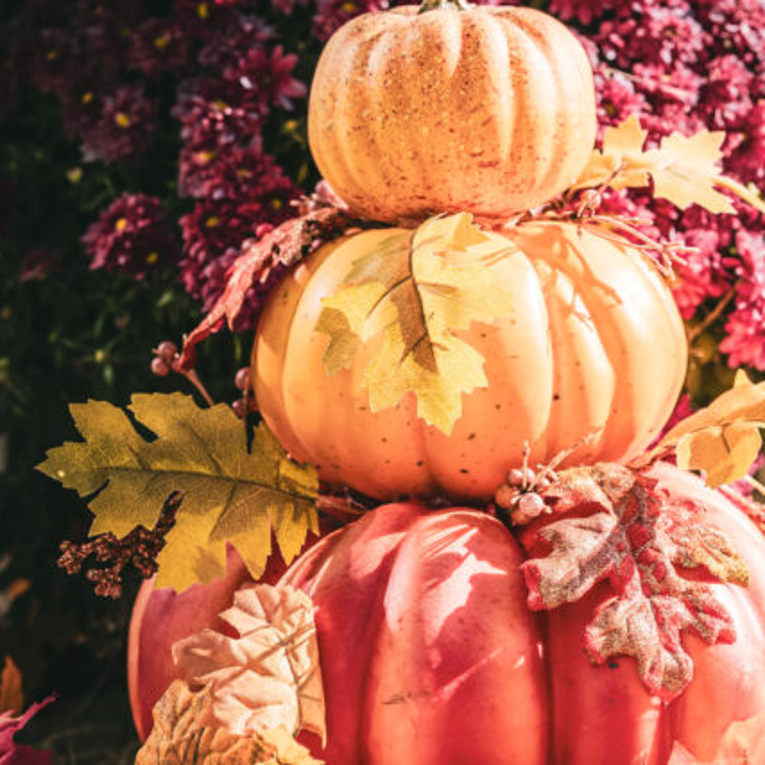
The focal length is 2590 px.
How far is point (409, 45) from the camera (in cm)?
101.9
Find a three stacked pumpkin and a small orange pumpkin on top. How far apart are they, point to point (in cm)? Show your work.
Three stacked pumpkin: pixel (527, 393), depth ≈ 102.2 cm
Small orange pumpkin on top: pixel (448, 97), depth ≈ 101.5 cm
Offset across the image ≈ 12.0 cm
Depth offset = 102.2 - 101.5 = 0.7 cm
Total distance = √(offset across the image² + depth offset²) = √(12.0² + 0.7²) = 12.0 cm
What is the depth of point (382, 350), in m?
0.97
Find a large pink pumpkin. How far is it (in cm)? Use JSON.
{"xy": [506, 667], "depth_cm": 99.1}
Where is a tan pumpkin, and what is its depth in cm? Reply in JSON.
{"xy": [532, 362], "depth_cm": 101.8}
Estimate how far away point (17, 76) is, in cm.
120.8
